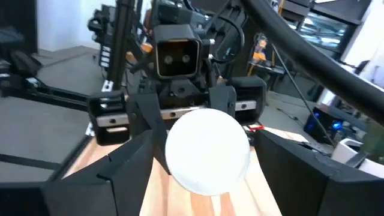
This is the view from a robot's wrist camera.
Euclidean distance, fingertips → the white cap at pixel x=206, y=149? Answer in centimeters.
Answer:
about 1.2 centimeters
